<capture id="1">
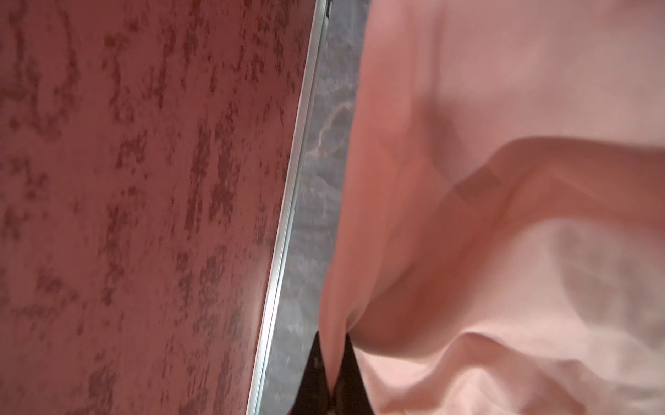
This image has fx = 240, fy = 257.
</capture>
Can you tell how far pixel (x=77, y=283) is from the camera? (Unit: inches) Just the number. 5.4
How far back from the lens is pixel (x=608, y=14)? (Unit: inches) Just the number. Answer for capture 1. 4.0
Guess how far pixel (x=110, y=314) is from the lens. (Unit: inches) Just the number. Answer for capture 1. 6.2
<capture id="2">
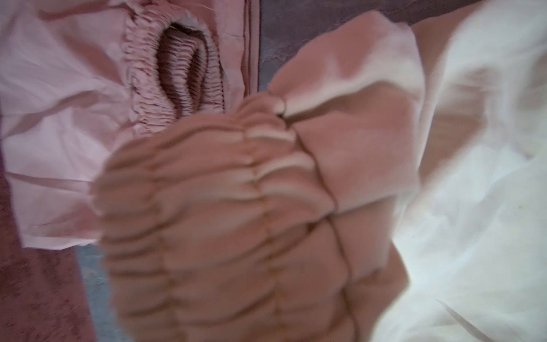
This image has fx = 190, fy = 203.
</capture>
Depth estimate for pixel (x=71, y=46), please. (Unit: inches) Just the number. 5.2
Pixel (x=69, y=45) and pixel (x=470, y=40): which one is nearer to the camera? pixel (x=470, y=40)
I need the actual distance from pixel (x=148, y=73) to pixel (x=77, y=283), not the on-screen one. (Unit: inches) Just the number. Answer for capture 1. 4.8
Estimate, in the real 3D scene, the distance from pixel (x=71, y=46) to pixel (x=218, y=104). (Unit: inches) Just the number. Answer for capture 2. 4.0
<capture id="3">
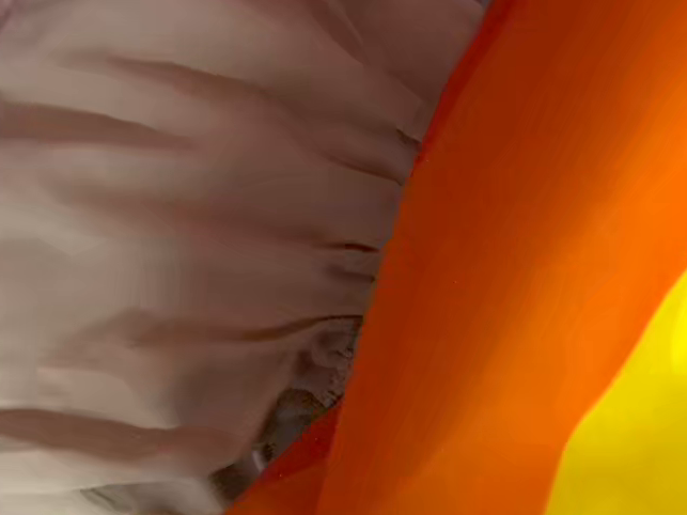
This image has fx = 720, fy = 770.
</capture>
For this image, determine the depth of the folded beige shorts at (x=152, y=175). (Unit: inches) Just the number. 11.3
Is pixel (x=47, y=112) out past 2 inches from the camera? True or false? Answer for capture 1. True.
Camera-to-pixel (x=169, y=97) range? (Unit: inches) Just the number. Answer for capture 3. 11.4
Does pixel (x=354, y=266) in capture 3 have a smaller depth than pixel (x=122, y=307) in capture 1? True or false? False.
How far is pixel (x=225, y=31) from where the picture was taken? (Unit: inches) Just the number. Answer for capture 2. 6.1
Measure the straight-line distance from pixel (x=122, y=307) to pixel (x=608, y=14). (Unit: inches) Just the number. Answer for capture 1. 11.9
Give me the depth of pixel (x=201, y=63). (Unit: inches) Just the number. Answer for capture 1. 6.5
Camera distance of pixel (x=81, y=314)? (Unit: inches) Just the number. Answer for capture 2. 12.1
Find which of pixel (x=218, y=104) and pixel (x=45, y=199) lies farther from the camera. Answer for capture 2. pixel (x=45, y=199)
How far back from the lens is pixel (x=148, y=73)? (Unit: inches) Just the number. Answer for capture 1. 5.6
